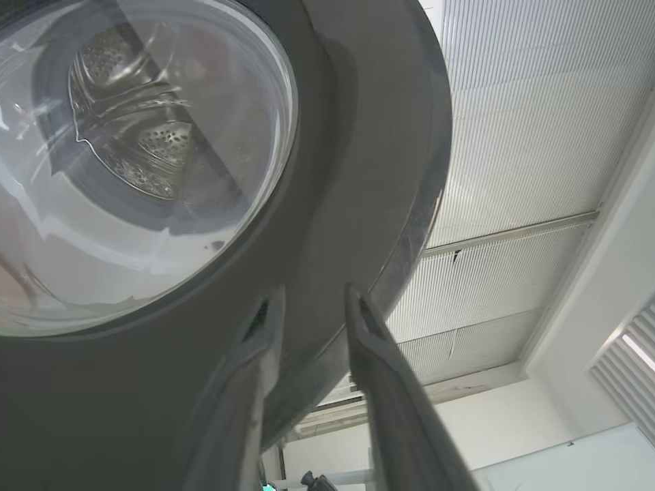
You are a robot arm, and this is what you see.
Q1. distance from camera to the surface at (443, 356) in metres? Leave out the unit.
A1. 2.44

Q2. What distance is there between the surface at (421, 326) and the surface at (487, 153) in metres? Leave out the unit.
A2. 1.16

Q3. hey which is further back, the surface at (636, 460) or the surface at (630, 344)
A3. surface at (630, 344)

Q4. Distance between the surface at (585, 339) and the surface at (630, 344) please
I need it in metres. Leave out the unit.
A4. 0.25

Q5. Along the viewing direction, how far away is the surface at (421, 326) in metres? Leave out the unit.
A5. 2.18

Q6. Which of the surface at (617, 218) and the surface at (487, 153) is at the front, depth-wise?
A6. surface at (487, 153)

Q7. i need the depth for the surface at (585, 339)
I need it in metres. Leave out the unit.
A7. 2.12

